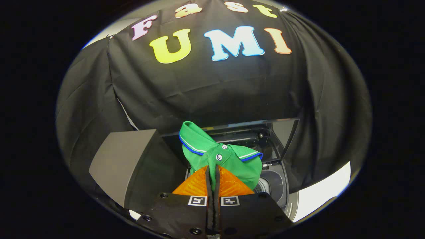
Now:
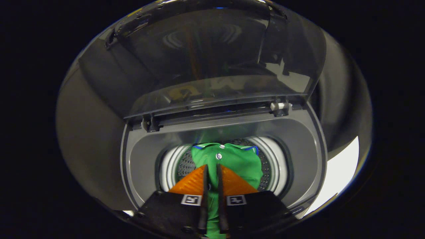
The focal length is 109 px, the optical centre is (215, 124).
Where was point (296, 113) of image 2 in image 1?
[275, 168]
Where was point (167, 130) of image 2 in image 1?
hidden
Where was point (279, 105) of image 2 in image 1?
[265, 165]
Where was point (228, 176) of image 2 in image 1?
on the gripper
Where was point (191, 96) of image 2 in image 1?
hidden
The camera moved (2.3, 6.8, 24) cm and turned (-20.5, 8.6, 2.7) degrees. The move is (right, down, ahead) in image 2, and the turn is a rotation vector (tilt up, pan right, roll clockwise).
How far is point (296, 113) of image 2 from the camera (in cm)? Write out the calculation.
Same point in image 1: (275, 168)
Lens distortion: too large to triangulate
Depth by eye ≈ 15.6 cm
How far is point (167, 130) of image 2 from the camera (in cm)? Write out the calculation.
Same point in image 1: hidden, so can't triangulate
Depth by eye ≈ 18.3 cm
